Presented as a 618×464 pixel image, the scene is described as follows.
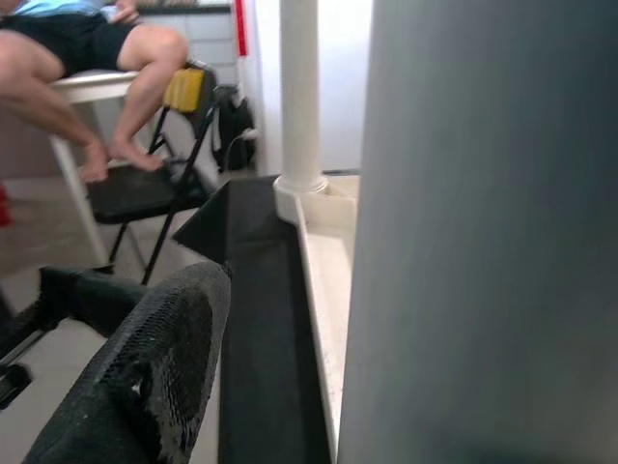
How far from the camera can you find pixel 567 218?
5.6 centimetres

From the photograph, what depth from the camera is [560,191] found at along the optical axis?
5.5 centimetres

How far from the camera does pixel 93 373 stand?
2.40 inches

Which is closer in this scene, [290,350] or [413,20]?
[413,20]

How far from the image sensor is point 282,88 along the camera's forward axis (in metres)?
0.408

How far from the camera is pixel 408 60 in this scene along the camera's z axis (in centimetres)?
6.5

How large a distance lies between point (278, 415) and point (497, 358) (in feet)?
0.533

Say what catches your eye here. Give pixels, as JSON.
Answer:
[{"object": "person", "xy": [98, 68]}, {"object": "folding chair", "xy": [165, 185]}]

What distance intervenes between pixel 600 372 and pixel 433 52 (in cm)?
7.0

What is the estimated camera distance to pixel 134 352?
0.202ft

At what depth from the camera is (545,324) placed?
0.256 feet

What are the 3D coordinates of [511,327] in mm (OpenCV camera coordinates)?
(41, 20, 80)

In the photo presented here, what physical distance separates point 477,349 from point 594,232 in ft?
0.138

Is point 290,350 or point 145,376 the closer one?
point 145,376

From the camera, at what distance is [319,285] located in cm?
28.9

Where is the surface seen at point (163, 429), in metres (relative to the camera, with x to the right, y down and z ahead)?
(-0.024, 0.033, 0.063)

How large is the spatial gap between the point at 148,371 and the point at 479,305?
0.205ft

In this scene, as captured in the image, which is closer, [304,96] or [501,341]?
[501,341]
